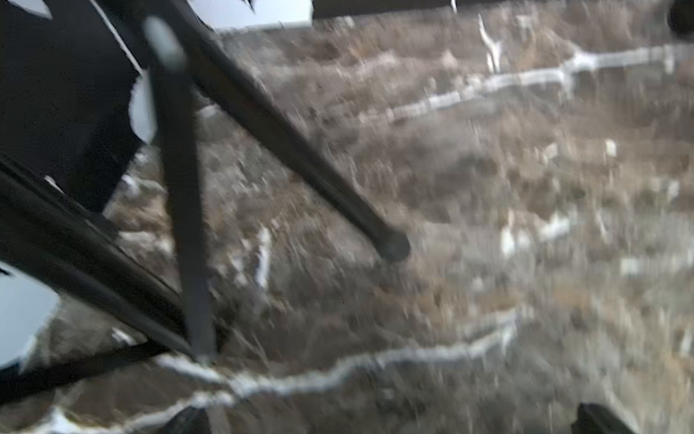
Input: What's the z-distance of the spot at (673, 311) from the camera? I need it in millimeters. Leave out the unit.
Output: 167
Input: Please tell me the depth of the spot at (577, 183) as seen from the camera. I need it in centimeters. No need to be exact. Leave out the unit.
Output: 22
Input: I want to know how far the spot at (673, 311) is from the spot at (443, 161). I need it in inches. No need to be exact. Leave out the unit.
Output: 6
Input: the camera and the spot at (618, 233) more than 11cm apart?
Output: Yes.
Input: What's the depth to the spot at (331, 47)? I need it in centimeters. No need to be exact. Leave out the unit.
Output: 35
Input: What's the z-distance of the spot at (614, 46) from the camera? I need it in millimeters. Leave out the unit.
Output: 271
